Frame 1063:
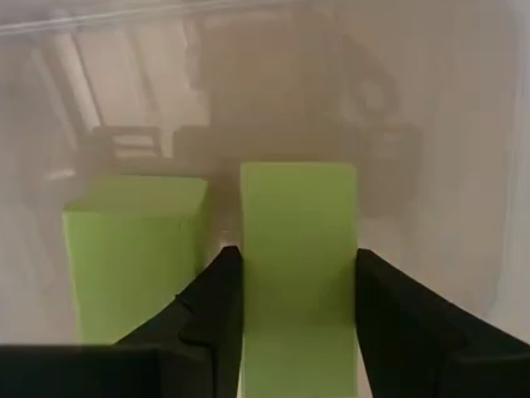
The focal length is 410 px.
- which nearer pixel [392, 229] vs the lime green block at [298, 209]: The lime green block at [298, 209]
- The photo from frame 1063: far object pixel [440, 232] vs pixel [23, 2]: Pixel [440, 232]
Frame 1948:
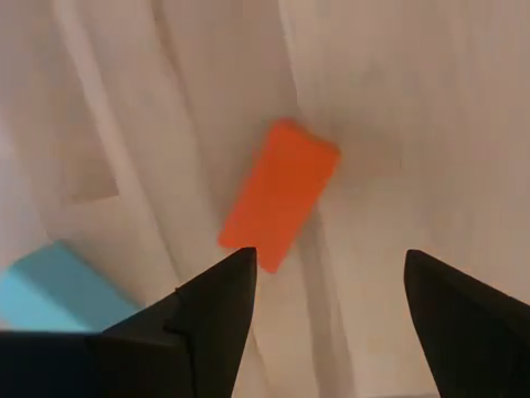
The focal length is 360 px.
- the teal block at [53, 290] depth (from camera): 17.3 cm
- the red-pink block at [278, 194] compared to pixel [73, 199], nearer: The red-pink block at [278, 194]
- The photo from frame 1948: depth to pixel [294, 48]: 14.8 cm
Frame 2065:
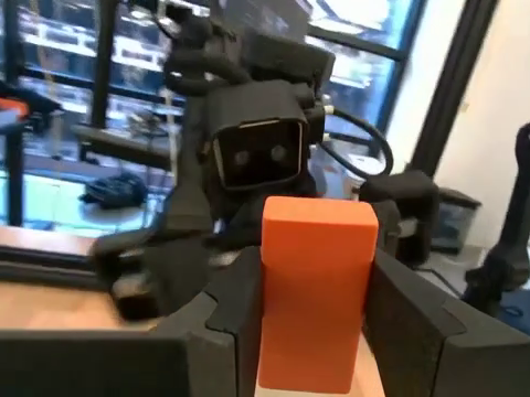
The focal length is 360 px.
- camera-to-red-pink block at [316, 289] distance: 9.3 cm
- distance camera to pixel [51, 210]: 253.5 cm
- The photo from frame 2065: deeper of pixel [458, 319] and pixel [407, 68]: Pixel [407, 68]
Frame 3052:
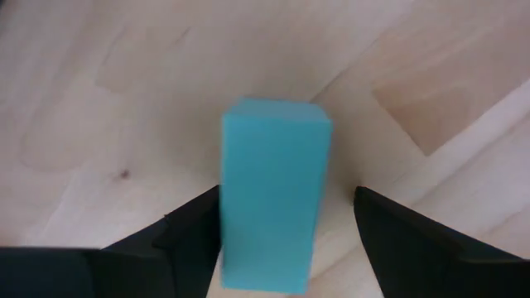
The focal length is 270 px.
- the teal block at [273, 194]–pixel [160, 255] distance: 3.5 cm
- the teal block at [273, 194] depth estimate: 8.0 cm
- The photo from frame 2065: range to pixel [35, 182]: 286.8 cm
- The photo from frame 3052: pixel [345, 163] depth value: 10.6 cm
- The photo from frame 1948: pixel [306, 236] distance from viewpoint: 17.0 cm
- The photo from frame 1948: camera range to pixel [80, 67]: 17.5 cm
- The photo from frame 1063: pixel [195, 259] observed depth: 10.3 cm
